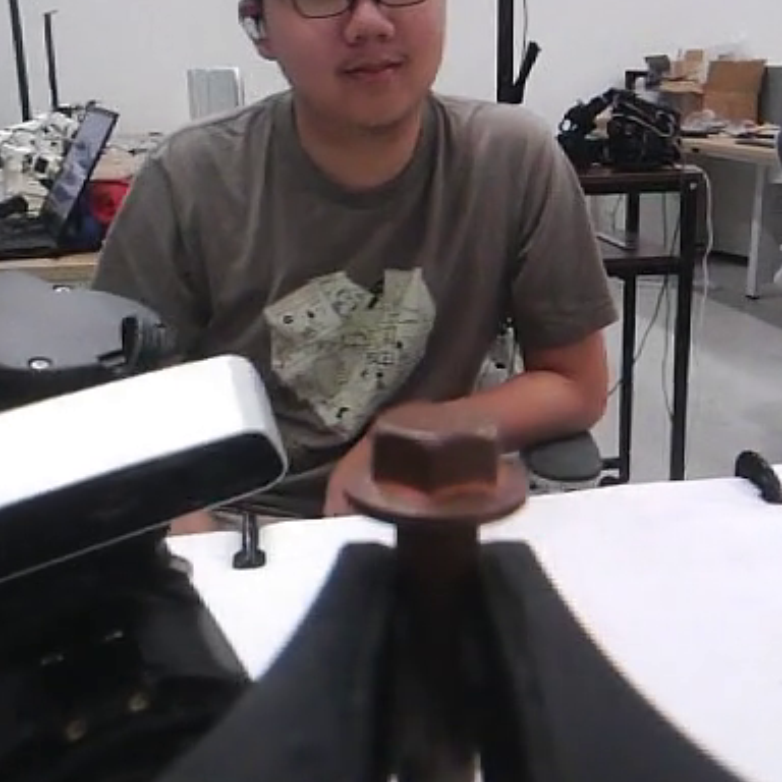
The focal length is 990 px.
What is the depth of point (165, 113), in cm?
402.9
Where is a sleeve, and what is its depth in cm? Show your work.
Pixel: (561, 300)
Edge pixels: (524, 168), (571, 343)
Span in pixels = sqrt((571 - 524)^2 + (343 - 168)^2) = 181 px
Physical span ≈ 15.5 cm
Depth = focal length * physical span / span in pixels = 990 * 15.5 / 181 = 84.8 cm
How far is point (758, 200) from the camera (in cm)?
428.2
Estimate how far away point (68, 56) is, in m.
3.921
